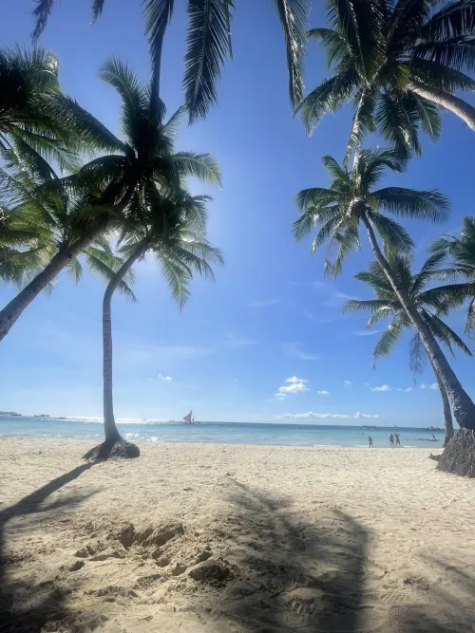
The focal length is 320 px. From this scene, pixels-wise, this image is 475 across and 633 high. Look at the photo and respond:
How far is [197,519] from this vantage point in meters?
4.22

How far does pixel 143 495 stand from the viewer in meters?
5.64

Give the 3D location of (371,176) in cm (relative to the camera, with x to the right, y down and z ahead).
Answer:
(593, -621, 1394)

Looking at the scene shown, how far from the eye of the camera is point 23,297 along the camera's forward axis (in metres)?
7.32

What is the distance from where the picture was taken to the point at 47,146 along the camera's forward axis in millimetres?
9320

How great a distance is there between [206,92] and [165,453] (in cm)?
1285

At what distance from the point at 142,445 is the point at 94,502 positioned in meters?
13.0

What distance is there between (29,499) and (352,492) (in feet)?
20.0

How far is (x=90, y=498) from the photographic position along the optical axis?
553 cm

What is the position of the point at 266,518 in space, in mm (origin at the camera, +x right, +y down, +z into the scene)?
(408, 2851, 4449)

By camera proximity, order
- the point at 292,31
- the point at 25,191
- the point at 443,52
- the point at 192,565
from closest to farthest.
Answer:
1. the point at 192,565
2. the point at 292,31
3. the point at 443,52
4. the point at 25,191

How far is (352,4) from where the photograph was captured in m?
5.87

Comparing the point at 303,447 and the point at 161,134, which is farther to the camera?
the point at 303,447

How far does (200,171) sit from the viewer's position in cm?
1170

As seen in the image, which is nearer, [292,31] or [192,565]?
[192,565]

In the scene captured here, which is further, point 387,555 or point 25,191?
point 25,191

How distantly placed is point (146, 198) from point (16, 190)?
3655 mm

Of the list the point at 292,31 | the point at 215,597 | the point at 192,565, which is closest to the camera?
the point at 215,597

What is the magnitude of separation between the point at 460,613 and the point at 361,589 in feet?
2.32

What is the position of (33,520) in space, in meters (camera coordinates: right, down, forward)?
(-2.86, 2.87, 4.43)

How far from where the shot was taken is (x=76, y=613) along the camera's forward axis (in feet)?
7.79

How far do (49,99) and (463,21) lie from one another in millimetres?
10009

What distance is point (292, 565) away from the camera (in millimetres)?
3127
